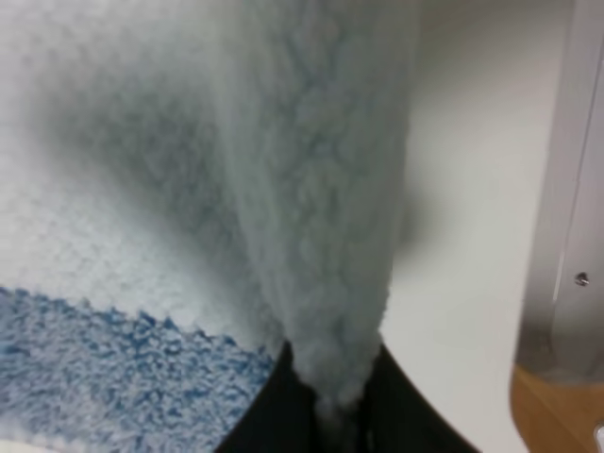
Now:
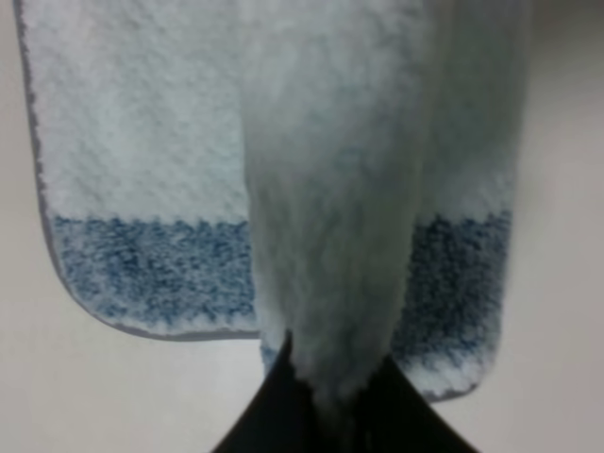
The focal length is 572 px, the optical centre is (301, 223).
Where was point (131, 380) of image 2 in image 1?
out of view
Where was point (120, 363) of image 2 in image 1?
out of view
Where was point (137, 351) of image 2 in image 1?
out of view
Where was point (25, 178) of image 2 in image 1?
out of view
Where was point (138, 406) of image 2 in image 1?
out of view
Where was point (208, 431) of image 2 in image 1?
out of view
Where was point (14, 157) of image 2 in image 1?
out of view
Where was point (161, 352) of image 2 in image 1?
out of view
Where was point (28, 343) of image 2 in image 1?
out of view
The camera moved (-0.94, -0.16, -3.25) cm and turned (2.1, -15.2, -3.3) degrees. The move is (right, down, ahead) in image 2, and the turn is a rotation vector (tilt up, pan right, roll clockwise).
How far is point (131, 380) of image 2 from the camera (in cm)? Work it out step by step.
Match in image 1: out of view, so can't triangulate
Estimated depth ≈ 25.2 cm
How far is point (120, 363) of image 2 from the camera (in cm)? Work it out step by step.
Match in image 1: out of view, so can't triangulate
Estimated depth ≈ 25.1 cm
